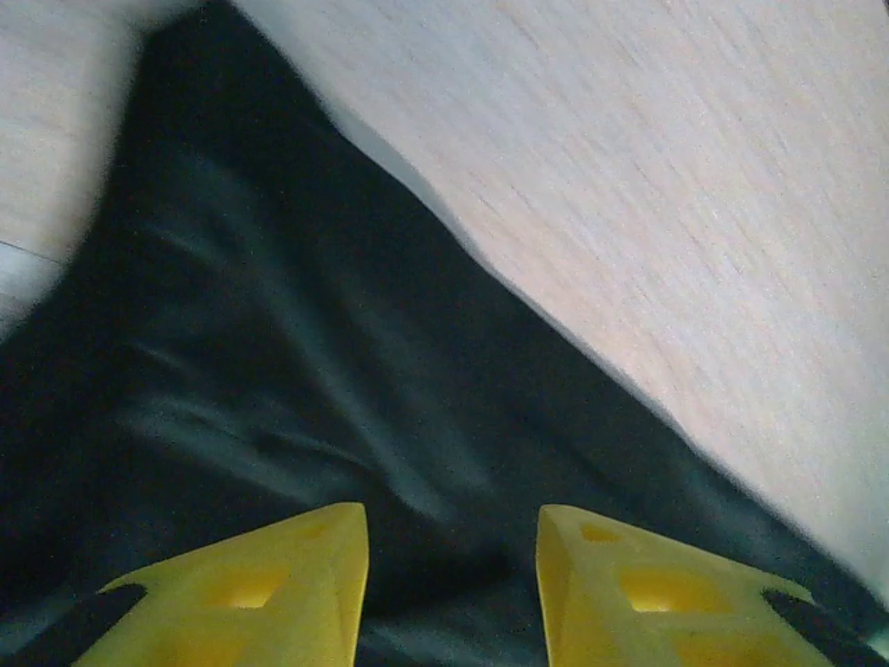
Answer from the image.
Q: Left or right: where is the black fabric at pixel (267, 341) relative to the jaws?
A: left
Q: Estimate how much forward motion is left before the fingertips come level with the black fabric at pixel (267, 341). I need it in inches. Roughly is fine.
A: 4 in
